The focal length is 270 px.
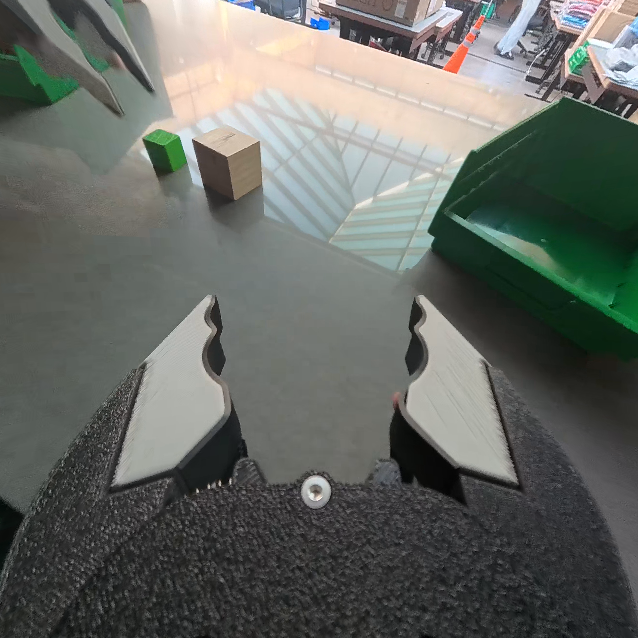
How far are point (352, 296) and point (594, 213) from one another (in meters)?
0.408

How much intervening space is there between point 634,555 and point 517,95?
90.8 cm

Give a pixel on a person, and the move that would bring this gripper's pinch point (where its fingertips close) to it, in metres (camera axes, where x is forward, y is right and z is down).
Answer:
(515, 31), offset (4.072, 3.097, -4.520)

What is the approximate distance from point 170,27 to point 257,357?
863 mm

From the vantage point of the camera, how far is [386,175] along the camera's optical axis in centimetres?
38.5

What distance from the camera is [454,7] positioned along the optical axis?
12.945 feet

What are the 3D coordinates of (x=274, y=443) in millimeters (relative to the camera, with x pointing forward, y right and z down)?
(182, -30, 84)

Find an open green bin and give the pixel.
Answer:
[483,248]

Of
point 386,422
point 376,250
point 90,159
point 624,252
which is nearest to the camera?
point 386,422

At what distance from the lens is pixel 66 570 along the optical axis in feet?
0.147

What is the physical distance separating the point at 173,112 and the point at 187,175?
16.8 cm

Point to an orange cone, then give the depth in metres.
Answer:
(463, 52), 3.515 metres

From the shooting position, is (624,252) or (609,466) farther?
(624,252)

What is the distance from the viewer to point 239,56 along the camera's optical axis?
1.880ft

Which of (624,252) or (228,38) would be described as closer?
(624,252)

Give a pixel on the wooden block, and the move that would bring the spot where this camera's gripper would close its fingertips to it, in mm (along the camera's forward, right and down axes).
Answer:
(227, 160), offset (121, -93, -148)

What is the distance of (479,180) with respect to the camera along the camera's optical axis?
0.292m

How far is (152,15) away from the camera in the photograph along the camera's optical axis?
2.137 feet

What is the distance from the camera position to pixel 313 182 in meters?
0.354

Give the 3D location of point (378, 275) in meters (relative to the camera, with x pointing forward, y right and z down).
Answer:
(0.278, 0.062, -0.045)

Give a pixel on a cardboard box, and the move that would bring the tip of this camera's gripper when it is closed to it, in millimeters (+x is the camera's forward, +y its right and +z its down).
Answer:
(390, 8), offset (1680, 490, -2109)

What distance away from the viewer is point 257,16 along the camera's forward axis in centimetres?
76.3
